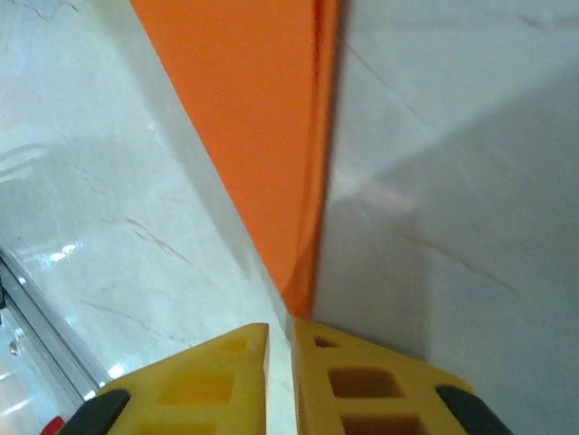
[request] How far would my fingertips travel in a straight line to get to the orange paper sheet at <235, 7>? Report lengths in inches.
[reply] roughly 2.8 in
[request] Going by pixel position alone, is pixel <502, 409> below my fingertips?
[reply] yes
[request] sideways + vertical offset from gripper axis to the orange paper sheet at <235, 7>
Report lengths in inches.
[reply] 0.4 in left / 2.7 in up
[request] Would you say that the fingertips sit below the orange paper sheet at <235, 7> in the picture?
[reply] yes
